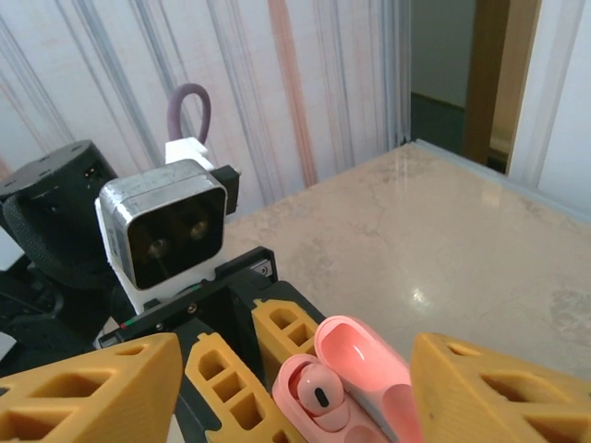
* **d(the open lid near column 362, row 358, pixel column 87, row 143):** 187 mm
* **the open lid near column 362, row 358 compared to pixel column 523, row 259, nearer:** the open lid near column 362, row 358
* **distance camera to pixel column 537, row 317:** 438 mm
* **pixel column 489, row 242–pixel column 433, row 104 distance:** 2755 mm
